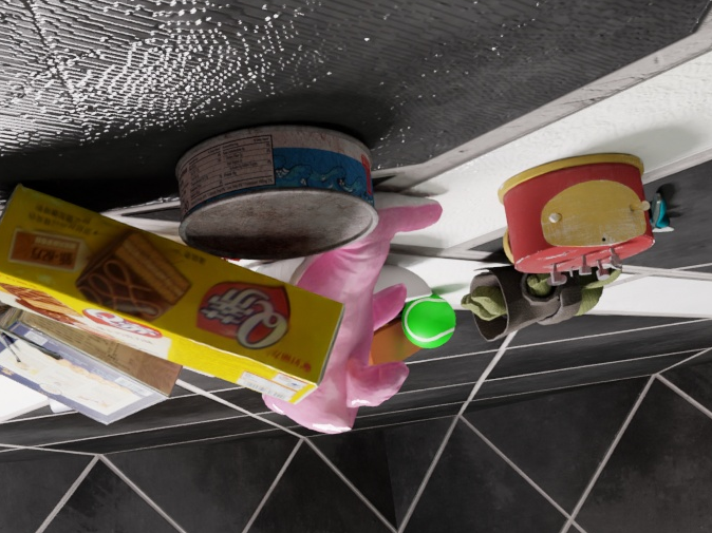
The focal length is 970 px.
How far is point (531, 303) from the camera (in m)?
1.001
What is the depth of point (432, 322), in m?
1.135
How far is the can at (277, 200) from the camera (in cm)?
63.7
